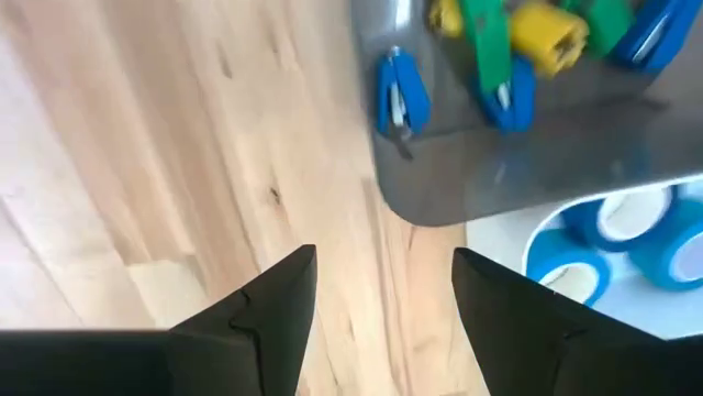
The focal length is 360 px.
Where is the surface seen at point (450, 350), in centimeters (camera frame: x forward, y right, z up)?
(28.6, 7.9, -12.1)

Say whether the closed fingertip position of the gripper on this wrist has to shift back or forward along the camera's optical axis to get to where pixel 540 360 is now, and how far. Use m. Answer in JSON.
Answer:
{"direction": "back", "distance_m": 0.045}

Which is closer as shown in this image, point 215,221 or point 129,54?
point 129,54

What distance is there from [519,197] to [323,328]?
170 mm

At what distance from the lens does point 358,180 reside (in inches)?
8.52

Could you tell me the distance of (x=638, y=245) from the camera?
0.757 ft

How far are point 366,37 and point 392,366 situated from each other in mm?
241

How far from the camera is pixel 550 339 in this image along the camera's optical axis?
0.201 feet

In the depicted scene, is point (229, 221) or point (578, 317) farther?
point (229, 221)

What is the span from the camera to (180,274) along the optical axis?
0.228m

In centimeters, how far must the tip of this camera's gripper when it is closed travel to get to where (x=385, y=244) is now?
12.9

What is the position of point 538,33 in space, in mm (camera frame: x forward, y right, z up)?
(168, 88, 78)

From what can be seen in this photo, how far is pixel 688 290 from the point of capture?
9.75 inches

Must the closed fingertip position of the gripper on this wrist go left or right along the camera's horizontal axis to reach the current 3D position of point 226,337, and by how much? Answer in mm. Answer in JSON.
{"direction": "left", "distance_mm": 31}

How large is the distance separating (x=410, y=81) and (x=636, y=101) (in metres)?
0.146

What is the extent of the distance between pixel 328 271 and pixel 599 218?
170mm

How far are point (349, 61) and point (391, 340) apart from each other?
20.2 cm

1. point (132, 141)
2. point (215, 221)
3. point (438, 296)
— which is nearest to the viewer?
point (132, 141)

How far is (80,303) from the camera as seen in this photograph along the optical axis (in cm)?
22.8

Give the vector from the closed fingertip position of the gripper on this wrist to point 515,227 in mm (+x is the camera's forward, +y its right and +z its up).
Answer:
(51, 63, 6)

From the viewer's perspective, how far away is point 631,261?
0.838 feet

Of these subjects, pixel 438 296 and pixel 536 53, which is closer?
pixel 536 53

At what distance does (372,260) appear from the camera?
0.241 meters

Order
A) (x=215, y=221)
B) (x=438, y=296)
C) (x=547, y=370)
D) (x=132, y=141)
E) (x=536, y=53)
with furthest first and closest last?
(x=438, y=296) > (x=215, y=221) > (x=132, y=141) > (x=536, y=53) > (x=547, y=370)

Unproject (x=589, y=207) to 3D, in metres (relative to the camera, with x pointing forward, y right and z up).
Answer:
(0.214, 0.142, -0.005)

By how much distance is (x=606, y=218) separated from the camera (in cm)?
21.3

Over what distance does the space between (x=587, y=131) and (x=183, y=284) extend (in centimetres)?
25.6
